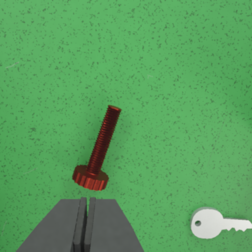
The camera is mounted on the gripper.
**Along the approach vector, what's the offset from the TCP to the bolt at pixel (93, 171)? In millimetres, please. Roughly is fine. Format: JSON**
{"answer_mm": 54}

